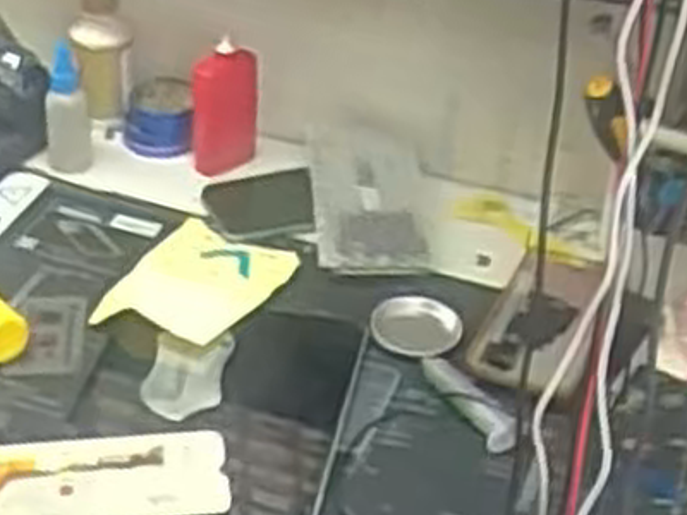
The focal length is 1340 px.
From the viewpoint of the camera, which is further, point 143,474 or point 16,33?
point 16,33

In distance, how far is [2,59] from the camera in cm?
107.3

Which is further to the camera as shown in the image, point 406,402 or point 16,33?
point 16,33

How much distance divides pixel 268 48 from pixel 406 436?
429 millimetres

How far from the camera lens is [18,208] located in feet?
3.437

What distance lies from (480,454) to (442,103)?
0.367 meters

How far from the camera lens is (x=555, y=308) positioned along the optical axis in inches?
37.79

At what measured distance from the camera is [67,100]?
41.74 inches

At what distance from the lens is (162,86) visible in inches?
45.57

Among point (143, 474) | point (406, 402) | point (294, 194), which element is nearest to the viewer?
point (143, 474)

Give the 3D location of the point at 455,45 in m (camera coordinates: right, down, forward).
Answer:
(0.088, -0.167, 1.048)

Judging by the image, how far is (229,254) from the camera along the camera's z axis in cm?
99.9

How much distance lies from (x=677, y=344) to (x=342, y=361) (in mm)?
236

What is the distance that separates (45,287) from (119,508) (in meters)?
0.224

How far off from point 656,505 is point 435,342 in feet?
0.647

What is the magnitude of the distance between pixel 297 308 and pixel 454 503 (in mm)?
214

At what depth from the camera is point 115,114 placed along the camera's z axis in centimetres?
114.4

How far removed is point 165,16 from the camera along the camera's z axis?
1.205m

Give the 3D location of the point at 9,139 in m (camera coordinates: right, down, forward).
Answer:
(-0.275, -0.097, 1.096)

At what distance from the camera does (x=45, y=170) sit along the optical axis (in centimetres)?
109.5

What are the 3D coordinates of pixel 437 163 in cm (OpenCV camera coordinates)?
(8.1, -8.2, 116.7)

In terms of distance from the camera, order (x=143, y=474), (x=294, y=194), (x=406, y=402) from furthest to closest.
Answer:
(x=294, y=194) > (x=406, y=402) > (x=143, y=474)

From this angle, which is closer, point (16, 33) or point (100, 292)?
point (100, 292)
